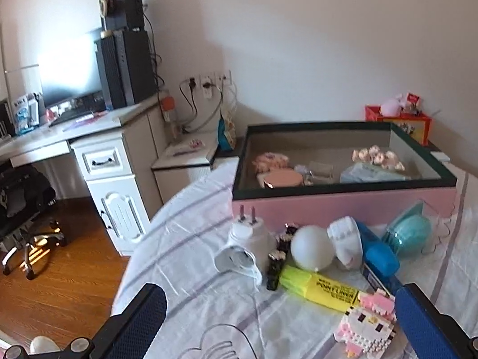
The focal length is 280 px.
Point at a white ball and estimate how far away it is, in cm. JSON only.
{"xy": [310, 247], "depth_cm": 24.9}
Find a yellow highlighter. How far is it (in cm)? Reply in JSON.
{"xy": [338, 296], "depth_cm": 22.4}
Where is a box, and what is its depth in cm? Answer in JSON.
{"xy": [373, 203], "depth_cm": 30.5}
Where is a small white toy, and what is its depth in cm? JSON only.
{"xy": [365, 329], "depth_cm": 18.1}
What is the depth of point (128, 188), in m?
1.092
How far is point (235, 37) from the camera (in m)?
1.228
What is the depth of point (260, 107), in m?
1.439
